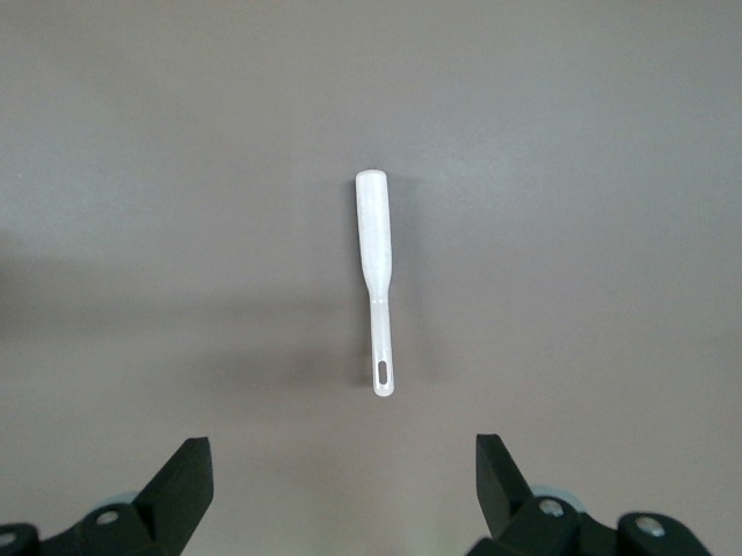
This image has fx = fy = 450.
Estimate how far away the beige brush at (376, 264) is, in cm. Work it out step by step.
Physical span ≈ 27.7 cm
Opposite edges: (370, 170), (386, 396)
Span in pixels = √((386 - 370)² + (396 - 170)²) = 227 px
Distance = focal length × physical span / span in pixels = 450 × 27.7 / 227 = 54.9 cm
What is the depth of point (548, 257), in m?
0.601
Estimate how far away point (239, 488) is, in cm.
65.8
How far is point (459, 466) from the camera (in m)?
0.643
